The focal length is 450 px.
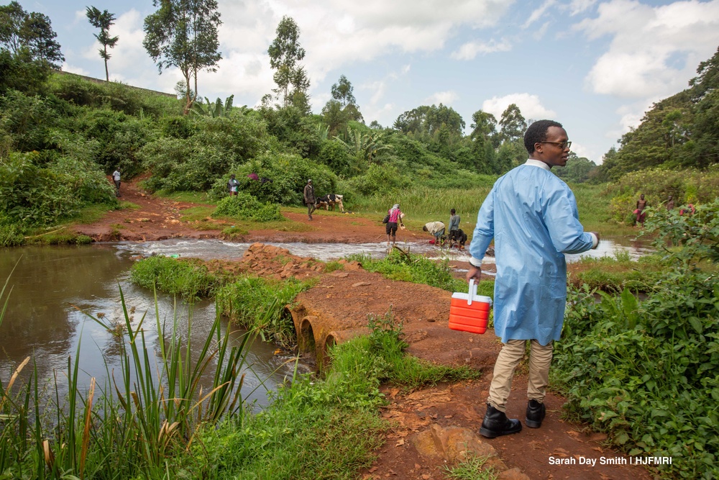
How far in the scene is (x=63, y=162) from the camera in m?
16.6

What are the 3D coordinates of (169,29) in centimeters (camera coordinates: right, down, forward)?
(-1388, -1533, 3306)

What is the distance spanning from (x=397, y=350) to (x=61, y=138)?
22.3m

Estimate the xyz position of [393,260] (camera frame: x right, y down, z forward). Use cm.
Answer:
(60, 35, 797)

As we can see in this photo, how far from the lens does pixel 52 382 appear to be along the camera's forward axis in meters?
4.74

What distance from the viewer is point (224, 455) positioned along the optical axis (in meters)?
2.74

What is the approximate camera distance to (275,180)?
2072 cm

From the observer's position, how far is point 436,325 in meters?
4.79

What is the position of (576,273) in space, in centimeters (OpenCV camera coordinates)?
(457, 70, 952)

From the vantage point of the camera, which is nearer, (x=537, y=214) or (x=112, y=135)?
(x=537, y=214)

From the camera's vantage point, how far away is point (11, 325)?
6555 millimetres

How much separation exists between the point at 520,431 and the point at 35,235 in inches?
574

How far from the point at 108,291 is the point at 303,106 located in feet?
103

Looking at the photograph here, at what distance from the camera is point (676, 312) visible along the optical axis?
2668 millimetres

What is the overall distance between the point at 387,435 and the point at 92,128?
27250 millimetres

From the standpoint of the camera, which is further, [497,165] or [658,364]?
[497,165]

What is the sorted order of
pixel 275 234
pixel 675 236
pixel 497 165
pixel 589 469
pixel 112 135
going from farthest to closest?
1. pixel 497 165
2. pixel 112 135
3. pixel 275 234
4. pixel 675 236
5. pixel 589 469

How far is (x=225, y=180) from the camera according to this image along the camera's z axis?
2000 centimetres

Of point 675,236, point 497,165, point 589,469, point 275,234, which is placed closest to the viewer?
point 589,469

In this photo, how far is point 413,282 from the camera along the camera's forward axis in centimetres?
673

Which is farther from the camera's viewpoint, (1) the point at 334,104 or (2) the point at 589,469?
(1) the point at 334,104

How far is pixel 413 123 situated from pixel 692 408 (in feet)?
229

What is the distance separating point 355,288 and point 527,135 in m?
3.85
